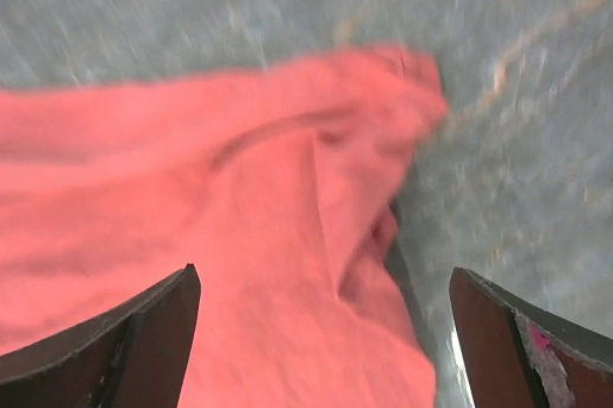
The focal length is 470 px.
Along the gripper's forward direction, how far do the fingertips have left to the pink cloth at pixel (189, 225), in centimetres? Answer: About 13.1 cm
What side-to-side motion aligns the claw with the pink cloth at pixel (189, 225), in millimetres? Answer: Left 98 mm
